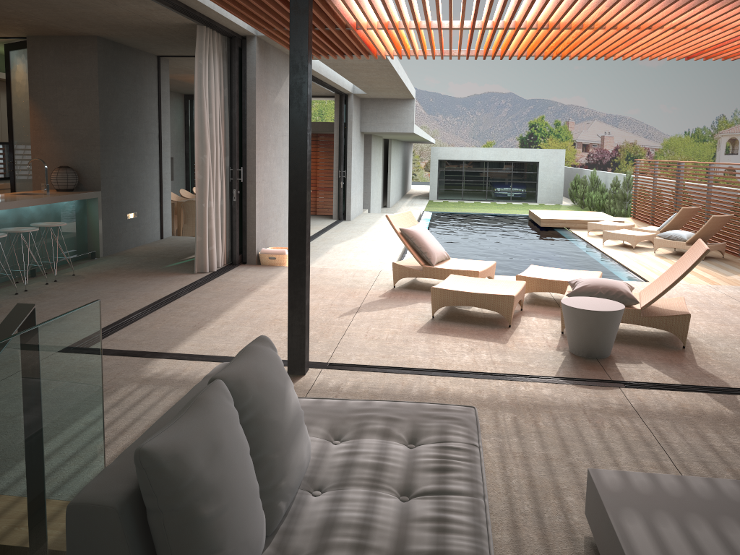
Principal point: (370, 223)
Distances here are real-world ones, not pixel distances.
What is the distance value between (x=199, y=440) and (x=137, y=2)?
593 cm

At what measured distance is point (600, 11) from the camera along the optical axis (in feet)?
18.6

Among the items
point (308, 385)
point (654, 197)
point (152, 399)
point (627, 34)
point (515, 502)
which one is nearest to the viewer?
point (515, 502)

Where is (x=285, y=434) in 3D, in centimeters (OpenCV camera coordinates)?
(-27, 66, 201)

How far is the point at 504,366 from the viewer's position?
4653 millimetres

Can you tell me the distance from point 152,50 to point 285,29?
3.67 meters

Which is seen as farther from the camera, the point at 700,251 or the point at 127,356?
the point at 700,251

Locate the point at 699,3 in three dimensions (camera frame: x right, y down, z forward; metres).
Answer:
(2.67, -1.78, 5.16)

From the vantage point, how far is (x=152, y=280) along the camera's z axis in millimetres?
7308

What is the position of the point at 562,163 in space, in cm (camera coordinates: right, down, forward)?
(979, -306, 3245)

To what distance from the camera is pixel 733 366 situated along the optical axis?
15.7ft

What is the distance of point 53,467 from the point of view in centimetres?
203

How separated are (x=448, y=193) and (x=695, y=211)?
20.4m

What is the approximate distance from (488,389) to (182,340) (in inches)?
97.4

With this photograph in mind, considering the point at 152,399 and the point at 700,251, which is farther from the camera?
the point at 700,251

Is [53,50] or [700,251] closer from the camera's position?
[700,251]

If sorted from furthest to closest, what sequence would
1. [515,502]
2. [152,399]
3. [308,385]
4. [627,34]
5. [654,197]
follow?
[654,197]
[627,34]
[308,385]
[152,399]
[515,502]

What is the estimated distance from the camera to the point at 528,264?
1070 centimetres

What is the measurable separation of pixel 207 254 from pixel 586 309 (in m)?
4.68

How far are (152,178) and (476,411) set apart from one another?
332 inches

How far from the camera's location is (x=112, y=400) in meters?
3.84

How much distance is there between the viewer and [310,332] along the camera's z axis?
5.41 metres

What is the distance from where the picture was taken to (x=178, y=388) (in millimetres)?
4053
